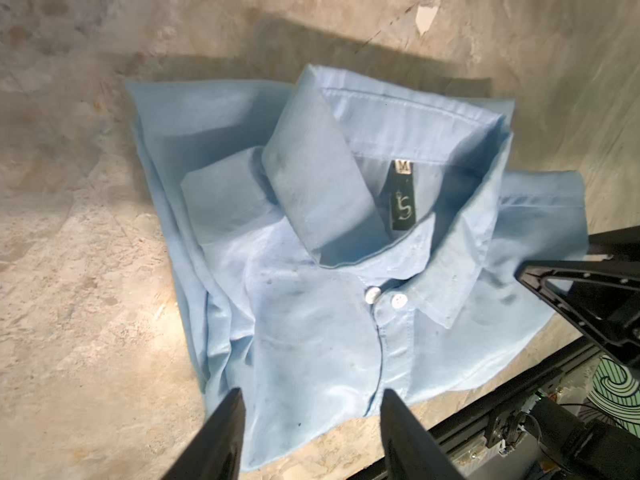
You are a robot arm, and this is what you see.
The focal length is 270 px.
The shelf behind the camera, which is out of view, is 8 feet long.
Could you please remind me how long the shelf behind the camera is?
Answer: The shelf behind the camera is 8 feet long.
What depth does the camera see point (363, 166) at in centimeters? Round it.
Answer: 15
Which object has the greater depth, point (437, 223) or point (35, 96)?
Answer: point (437, 223)
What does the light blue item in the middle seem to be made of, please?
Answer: Woven fabric, possibly cotton.
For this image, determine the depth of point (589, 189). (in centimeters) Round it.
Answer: 36
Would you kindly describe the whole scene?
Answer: A light blue collared shirt with white buttons lies loosely folded on a mottled beige and brown surface. Two dark gripper fingers reach in from the bottom edge, and more black mechanical parts are visible on the right. Some cables and a round green patterned item can be seen near the lower right corner.
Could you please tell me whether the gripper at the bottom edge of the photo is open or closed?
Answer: It appears open.
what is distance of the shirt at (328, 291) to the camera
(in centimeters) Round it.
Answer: 16
